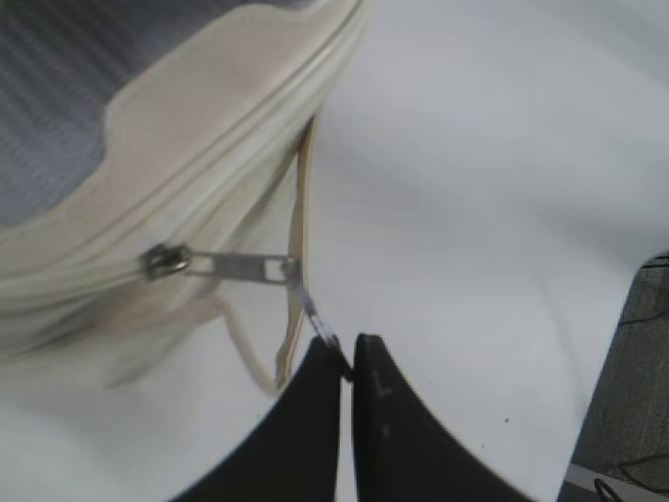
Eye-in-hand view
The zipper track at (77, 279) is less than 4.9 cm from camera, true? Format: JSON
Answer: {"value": false}
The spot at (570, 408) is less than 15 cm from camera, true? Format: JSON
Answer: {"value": false}
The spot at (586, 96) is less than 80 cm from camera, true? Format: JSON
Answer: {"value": true}
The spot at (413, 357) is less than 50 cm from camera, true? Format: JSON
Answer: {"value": true}
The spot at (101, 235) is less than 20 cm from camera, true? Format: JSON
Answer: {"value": true}
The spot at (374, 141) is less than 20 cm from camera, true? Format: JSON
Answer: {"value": false}
